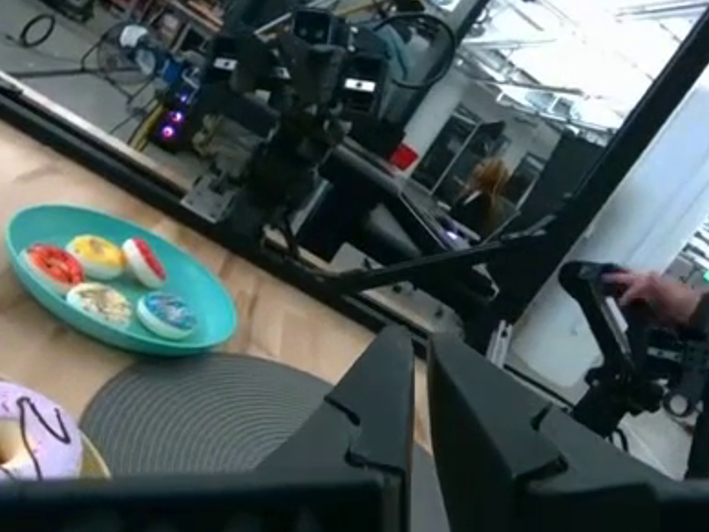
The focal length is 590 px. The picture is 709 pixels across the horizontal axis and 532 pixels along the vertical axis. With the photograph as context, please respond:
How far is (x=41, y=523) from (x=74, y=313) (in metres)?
0.391

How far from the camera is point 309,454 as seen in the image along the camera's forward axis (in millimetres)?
63

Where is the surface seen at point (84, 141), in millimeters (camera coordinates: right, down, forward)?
(-311, -144, 688)

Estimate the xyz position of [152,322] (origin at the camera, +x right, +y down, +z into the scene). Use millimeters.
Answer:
(-148, 41, 439)

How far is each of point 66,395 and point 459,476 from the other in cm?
31.5

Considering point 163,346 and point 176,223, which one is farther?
point 176,223

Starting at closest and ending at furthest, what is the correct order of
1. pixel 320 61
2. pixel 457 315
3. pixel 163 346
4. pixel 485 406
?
pixel 485 406 → pixel 163 346 → pixel 320 61 → pixel 457 315

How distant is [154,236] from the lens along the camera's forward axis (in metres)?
0.553

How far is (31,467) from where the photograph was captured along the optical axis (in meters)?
0.265

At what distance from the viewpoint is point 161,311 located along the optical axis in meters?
0.455

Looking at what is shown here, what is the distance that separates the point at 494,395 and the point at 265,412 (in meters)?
0.371

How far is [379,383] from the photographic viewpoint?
0.081 m

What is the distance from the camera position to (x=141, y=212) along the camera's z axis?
0.639 metres

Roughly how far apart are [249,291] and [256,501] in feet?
1.964

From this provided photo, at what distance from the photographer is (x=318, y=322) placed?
65.2cm

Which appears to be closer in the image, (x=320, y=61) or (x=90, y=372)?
(x=90, y=372)

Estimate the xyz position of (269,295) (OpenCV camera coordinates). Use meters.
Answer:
(-0.092, 0.031, 0.648)

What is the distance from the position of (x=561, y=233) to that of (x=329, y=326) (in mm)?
340

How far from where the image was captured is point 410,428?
69 mm

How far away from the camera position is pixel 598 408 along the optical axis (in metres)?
0.863

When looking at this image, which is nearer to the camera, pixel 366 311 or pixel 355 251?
pixel 366 311

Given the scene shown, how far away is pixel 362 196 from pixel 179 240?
1.537 feet

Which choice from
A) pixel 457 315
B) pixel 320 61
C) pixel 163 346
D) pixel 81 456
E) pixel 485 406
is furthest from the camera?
pixel 457 315
